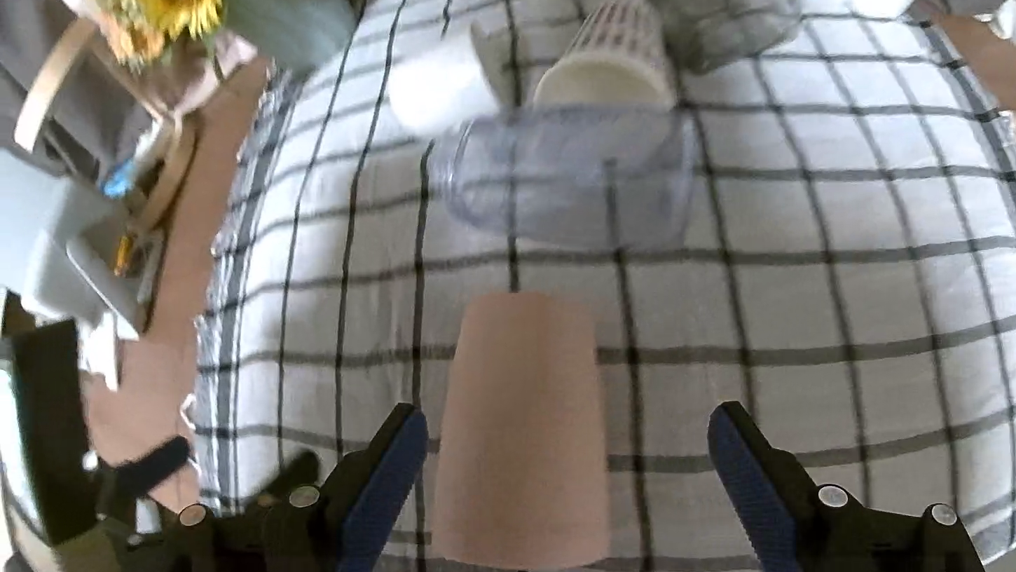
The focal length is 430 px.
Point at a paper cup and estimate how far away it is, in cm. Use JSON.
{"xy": [523, 439], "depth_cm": 14.8}
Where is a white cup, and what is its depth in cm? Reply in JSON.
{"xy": [445, 87], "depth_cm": 22.6}
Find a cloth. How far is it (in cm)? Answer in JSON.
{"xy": [869, 280], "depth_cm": 19.3}
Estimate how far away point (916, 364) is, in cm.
17.3
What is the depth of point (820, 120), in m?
0.227
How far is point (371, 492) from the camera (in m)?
0.077
